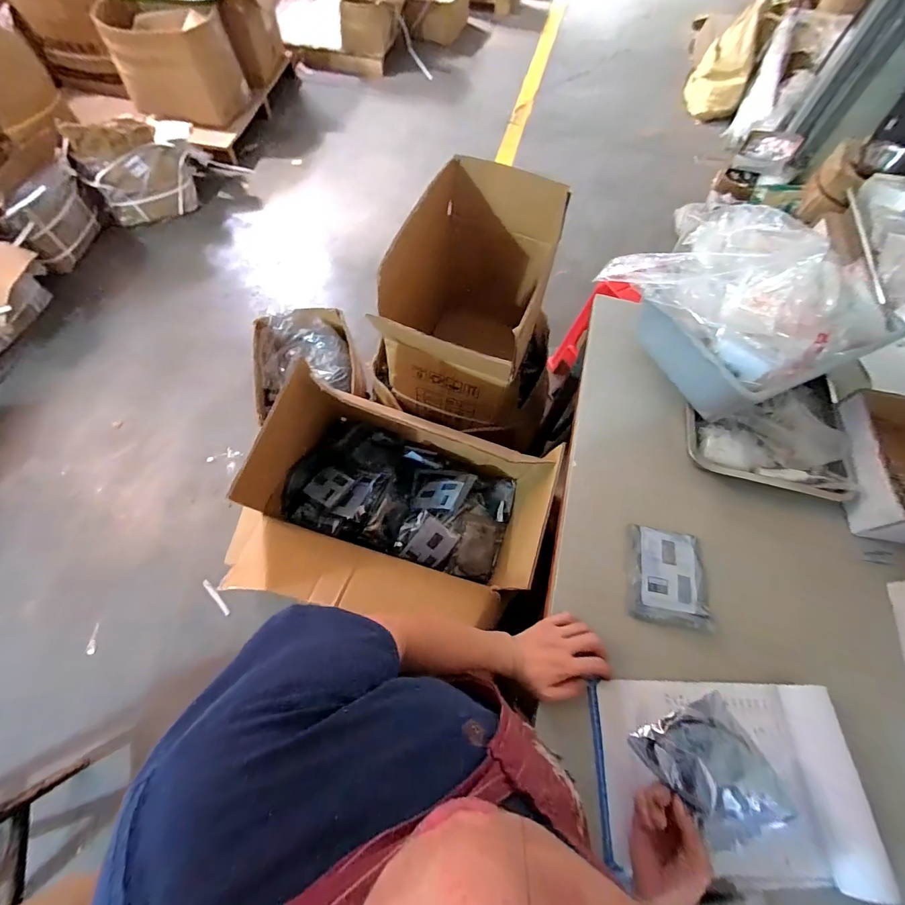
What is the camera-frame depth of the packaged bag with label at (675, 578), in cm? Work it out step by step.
Opposite edges: (670, 532), (670, 625)
Physical span across the line of sight ~ 14.8 cm
Span in pixels = 625 - 532 = 93 px
Focal length ~ 410 px
Distance from the camera = focal length * physical span / span in pixels = 410 * 14.8 / 93 = 65.2 cm
